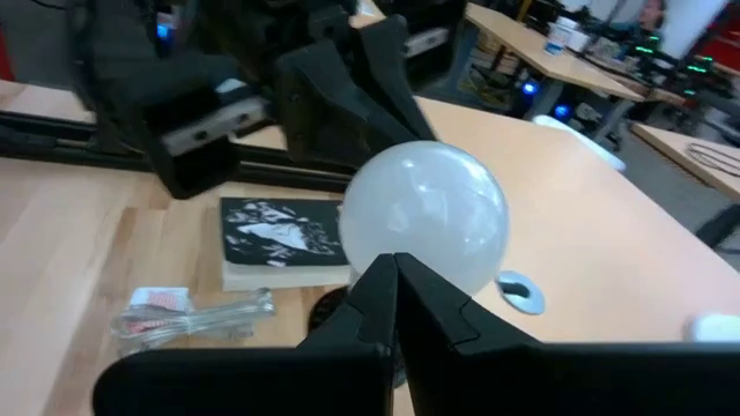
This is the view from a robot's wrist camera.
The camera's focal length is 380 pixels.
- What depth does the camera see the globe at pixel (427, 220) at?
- Around 12.1 cm
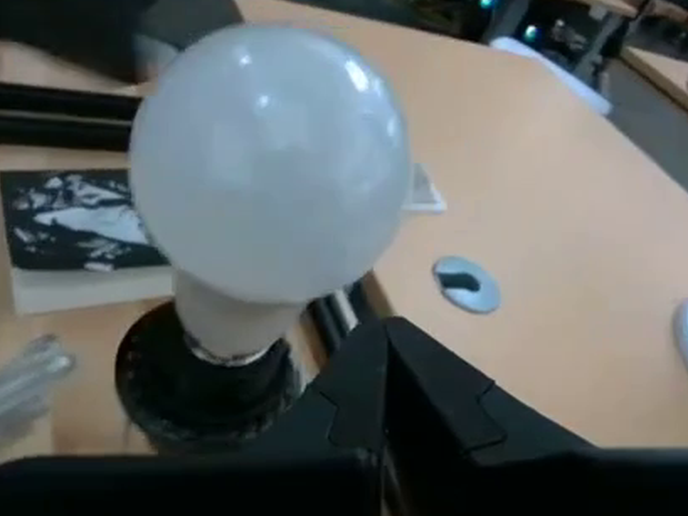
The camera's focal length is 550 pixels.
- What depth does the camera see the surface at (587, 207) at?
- Around 79.0 cm
